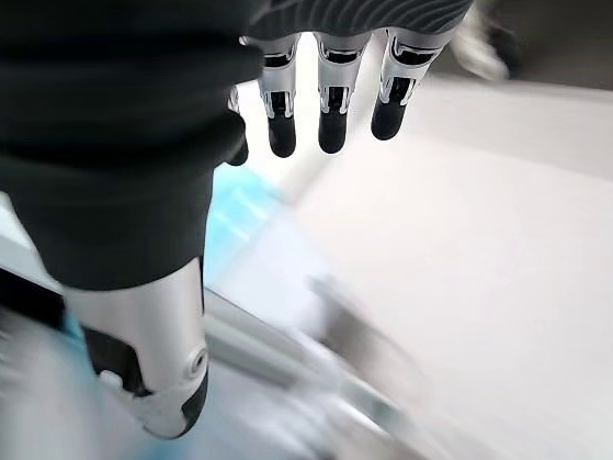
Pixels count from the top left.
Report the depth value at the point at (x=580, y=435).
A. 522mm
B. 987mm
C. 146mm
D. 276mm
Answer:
A.
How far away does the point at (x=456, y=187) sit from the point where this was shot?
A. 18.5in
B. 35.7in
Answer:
B.
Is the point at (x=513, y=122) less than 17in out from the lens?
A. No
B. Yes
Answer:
A.
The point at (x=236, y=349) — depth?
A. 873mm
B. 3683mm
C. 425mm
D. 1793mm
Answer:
C.
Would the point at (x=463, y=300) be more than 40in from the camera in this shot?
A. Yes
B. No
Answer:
B.
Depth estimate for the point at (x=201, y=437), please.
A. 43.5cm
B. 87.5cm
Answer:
A.
